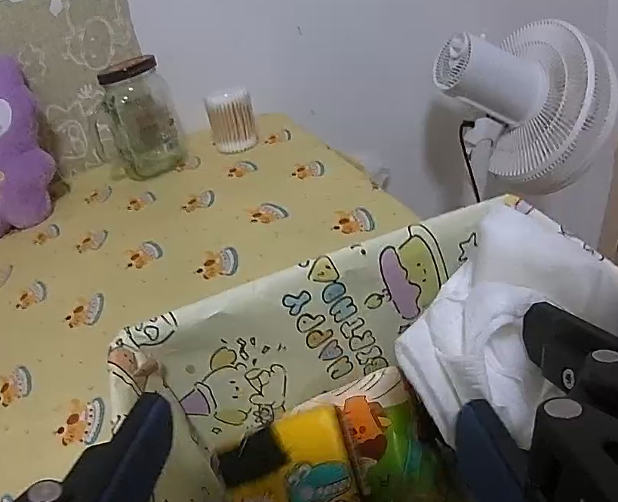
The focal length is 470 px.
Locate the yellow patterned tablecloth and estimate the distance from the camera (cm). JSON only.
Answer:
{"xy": [155, 234], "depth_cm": 42.6}

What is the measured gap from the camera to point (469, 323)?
0.422 feet

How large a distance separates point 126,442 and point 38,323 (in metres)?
0.320

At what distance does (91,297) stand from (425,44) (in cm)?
64.9

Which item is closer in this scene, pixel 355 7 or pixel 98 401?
pixel 98 401

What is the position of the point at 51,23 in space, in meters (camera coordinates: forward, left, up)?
(0.487, 0.333, 0.302)

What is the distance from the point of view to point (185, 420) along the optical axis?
0.616ft

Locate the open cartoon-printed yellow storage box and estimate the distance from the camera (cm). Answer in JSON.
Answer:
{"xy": [231, 347], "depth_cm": 18.4}

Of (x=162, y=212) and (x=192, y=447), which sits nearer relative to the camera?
(x=192, y=447)

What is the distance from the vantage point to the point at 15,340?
32.8 centimetres

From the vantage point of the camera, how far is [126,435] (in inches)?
3.42

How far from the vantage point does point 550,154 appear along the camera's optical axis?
0.578 metres

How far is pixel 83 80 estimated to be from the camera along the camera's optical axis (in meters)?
0.545

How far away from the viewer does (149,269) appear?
0.378 meters

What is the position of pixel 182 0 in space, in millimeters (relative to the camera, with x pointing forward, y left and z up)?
(546, 169, 339)

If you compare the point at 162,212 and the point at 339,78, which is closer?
the point at 162,212

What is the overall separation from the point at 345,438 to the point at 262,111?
591 millimetres

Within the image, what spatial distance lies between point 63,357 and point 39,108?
402 millimetres

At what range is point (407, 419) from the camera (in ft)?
0.524
